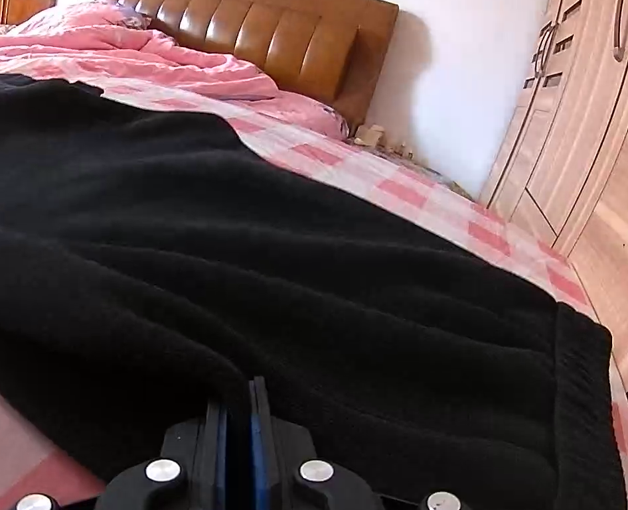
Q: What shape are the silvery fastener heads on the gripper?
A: The silvery fastener heads are round.
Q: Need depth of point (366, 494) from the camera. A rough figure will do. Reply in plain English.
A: In this image, the depth of point (366, 494) is roughly 7 cm.
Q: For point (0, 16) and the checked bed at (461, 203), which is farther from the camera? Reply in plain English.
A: Of the two, point (0, 16) and the checked bed at (461, 203), the farther is point (0, 16).
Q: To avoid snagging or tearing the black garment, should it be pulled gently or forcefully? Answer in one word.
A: Gently
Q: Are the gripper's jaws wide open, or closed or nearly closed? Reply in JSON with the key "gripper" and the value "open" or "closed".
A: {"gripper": "closed"}
